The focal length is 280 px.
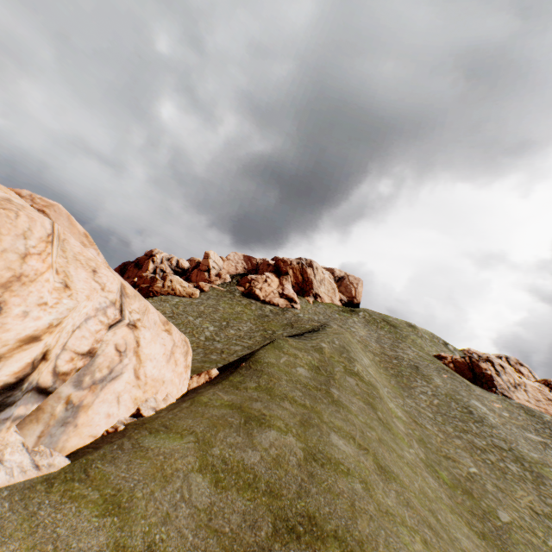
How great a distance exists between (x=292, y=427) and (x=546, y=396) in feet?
161

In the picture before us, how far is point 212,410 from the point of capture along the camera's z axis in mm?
13180

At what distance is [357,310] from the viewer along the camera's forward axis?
65500 mm

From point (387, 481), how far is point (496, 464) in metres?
15.8

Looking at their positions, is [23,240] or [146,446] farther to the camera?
[146,446]

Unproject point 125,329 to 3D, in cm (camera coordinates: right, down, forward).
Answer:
(-716, 252, 1312)

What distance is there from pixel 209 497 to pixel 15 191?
14.6 metres

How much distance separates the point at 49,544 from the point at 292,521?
21.0 feet

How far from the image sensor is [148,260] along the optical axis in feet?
223

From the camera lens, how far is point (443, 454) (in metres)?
20.4

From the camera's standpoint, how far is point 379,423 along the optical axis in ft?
60.0

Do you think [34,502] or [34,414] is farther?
[34,414]

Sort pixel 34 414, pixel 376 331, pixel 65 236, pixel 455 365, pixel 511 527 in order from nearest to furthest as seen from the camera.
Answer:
pixel 34 414, pixel 65 236, pixel 511 527, pixel 455 365, pixel 376 331

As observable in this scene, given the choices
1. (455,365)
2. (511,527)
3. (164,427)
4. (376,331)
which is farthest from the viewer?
(376,331)

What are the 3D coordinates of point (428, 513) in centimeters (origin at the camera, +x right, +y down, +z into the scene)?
(667, 1041, 1209)

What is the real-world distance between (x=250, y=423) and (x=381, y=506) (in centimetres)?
590

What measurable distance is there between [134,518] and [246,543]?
3.15 metres

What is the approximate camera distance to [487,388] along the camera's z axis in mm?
41844

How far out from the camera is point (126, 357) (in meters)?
13.0

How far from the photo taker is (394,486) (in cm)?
1229

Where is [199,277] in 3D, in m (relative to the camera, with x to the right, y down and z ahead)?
(-17.91, 0.30, 64.75)

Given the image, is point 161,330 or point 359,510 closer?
point 359,510

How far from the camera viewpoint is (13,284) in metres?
6.84
